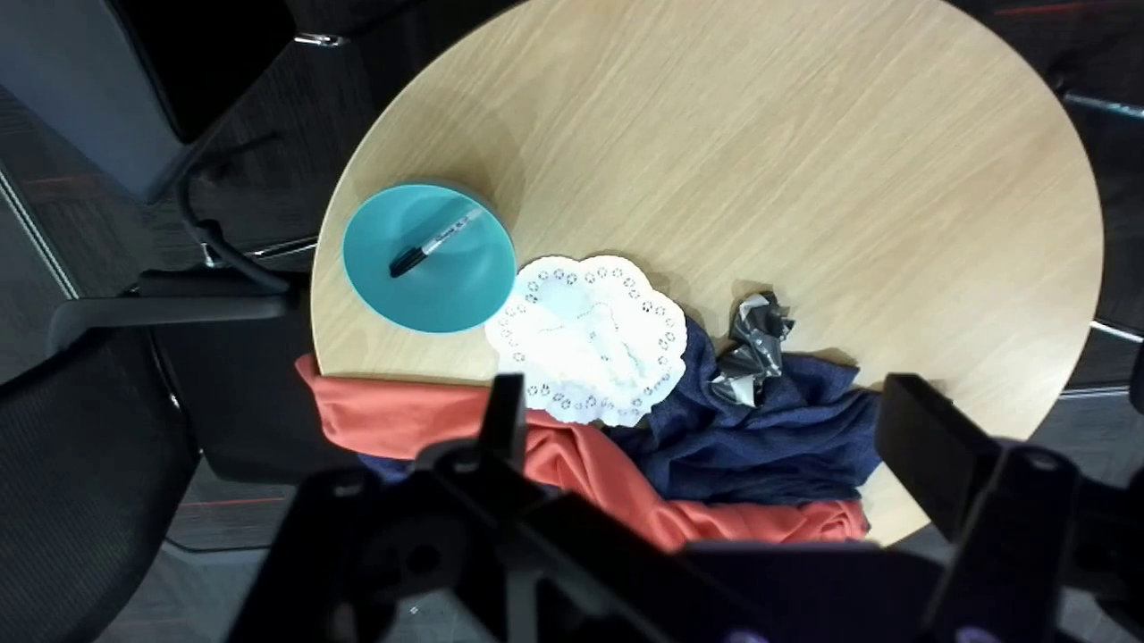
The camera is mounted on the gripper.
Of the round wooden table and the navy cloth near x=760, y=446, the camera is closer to the round wooden table.
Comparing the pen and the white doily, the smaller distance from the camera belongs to the pen.
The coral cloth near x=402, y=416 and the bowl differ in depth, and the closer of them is the bowl.
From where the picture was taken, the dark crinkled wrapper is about 76 cm away.
